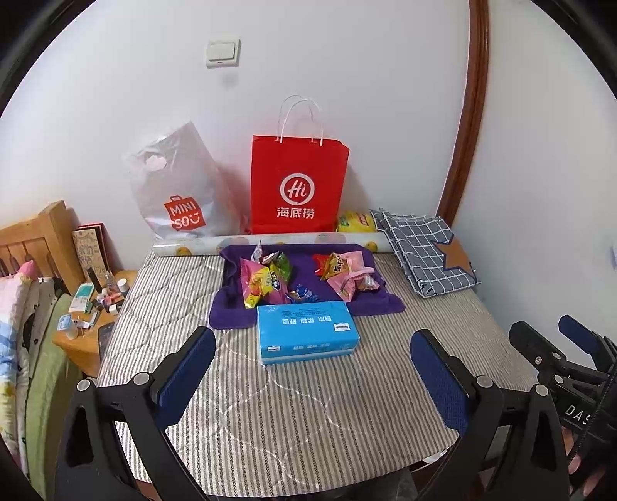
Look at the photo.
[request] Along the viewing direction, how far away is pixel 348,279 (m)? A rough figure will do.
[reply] It's roughly 0.47 meters from the lens.
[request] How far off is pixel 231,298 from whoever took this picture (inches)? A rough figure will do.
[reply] 17 inches or so.
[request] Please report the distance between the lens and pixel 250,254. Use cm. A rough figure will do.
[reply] The camera is 55 centimeters from pixel 250,254.
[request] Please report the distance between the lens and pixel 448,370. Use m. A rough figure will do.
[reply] Somewhere near 0.07 meters.
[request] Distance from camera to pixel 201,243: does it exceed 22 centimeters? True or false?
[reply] True
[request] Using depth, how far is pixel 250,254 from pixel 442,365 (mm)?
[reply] Roughly 520 millimeters in a straight line.
